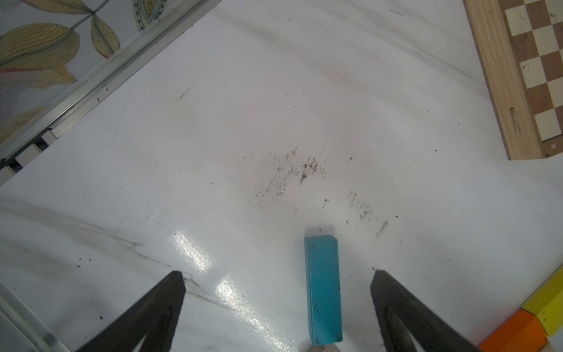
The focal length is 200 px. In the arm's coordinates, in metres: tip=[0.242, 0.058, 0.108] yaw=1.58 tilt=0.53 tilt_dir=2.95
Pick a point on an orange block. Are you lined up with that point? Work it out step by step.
Orange block: pixel (511, 340)
Going straight down, the gripper lands at: (267, 231)
Offset right in the picture ≈ 0.249 m
Offset up in the picture ≈ -0.108 m
Picture right, in the arm's axes = (cos(yaw), sin(yaw)) = (cos(1.58), sin(1.58)) = (-0.009, 1.000)
Picture up, in the arm's axes = (-sin(yaw), cos(yaw)) = (-1.000, -0.009)
Move = offset right × picture right + offset up × picture up = 0.249 × (-0.009, 1.000) + (-0.108) × (-1.000, -0.009) = (0.106, 0.250) m
Target = tip + move = (0.242, 0.058) + (0.106, 0.250) = (0.348, 0.308) m
Length of the move = √(0.106² + 0.250²) = 0.272 m
Lined up (within 0.02 m)? 0.272 ≥ 0.02, so no
